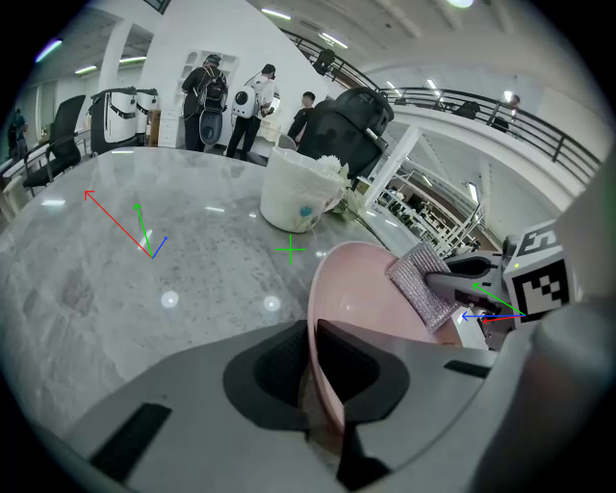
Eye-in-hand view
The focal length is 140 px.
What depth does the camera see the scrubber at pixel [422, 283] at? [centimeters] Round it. Approximately 19cm.
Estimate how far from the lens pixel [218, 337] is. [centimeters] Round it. Approximately 8cm.
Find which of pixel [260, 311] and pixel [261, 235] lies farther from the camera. Pixel [261, 235].
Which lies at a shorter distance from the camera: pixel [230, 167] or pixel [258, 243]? Pixel [258, 243].
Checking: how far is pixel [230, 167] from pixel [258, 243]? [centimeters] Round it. Approximately 24cm.
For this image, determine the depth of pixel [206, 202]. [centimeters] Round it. Approximately 17cm.
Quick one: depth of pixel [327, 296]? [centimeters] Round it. Approximately 14cm.
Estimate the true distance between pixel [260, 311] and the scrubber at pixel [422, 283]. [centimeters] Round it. Approximately 23cm.
